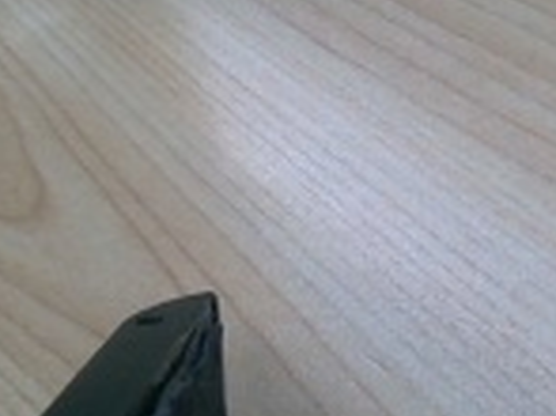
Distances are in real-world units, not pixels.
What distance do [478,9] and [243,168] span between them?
53mm

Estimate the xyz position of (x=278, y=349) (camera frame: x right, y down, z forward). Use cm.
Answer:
(0.0, 2.0, 11.4)

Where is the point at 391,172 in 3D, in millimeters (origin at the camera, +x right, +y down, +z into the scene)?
(18, -6, 130)

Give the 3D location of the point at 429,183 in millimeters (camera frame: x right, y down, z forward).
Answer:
(24, -4, 128)

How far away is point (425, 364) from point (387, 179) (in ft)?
0.106

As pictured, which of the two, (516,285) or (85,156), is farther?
(85,156)

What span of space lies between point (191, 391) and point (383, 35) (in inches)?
3.48

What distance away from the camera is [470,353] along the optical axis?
110 millimetres

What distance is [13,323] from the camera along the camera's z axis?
12.1 cm

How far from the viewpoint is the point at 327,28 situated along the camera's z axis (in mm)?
150

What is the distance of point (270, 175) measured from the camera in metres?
0.132

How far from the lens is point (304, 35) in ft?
0.491

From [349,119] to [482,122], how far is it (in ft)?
0.072

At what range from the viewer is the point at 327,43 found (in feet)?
0.485

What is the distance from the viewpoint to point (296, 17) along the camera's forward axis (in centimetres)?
15.2

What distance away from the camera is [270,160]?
134 mm

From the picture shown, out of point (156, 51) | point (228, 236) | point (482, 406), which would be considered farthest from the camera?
point (156, 51)

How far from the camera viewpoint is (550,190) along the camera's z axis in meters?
0.125

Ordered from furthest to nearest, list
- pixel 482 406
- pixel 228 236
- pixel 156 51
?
pixel 156 51 → pixel 228 236 → pixel 482 406

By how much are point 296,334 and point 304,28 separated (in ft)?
0.201

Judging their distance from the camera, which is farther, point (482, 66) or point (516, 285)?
point (482, 66)

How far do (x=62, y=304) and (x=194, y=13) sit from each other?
6.1 cm

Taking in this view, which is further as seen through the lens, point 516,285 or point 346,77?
point 346,77
